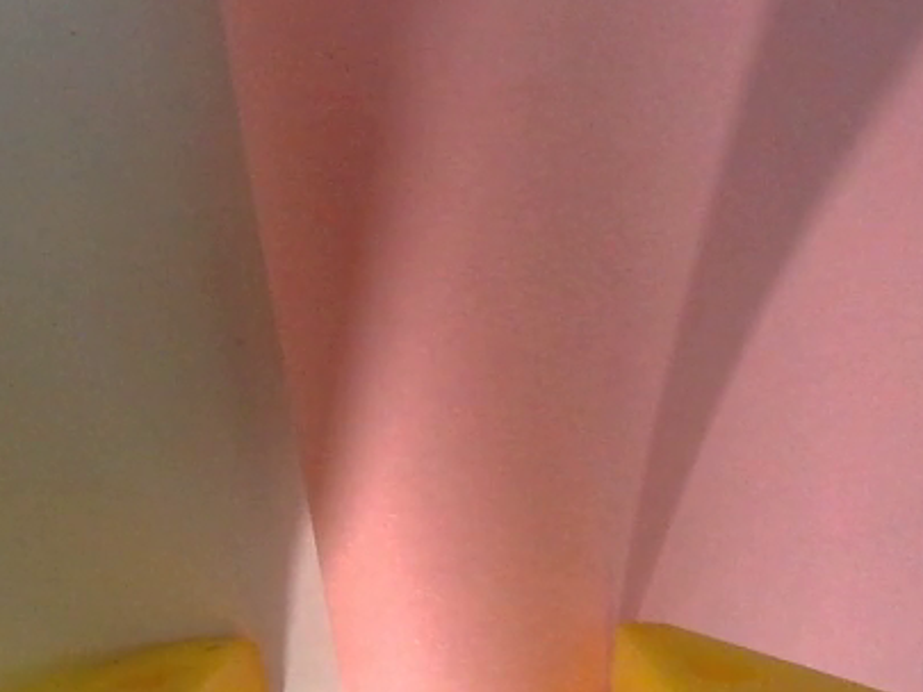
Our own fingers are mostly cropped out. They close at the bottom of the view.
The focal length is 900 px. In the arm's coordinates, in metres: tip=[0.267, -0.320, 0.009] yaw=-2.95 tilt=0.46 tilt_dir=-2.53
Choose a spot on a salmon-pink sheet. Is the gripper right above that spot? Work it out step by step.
Salmon-pink sheet: pixel (614, 69)
Spot straight below the gripper: (416, 654)
Offset right in the picture ≈ 0.021 m
Offset up in the picture ≈ 0.060 m
Picture right, in the arm's axes = (cos(yaw), sin(yaw)) = (cos(-2.95), sin(-2.95)) = (-0.982, -0.190)
Picture up, in the arm's axes = (-sin(yaw), cos(yaw)) = (0.190, -0.982)
Move = offset right × picture right + offset up × picture up = 0.021 × (-0.982, -0.190) + 0.060 × (0.190, -0.982) = (-0.009, -0.063) m
Target = tip + move = (0.267, -0.320) + (-0.009, -0.063) = (0.258, -0.383) m
Distance to move = √((-0.009)² + (-0.063)²) = 0.064 m
Lined up (within 0.02 m)? 0.064 ≥ 0.02, so no
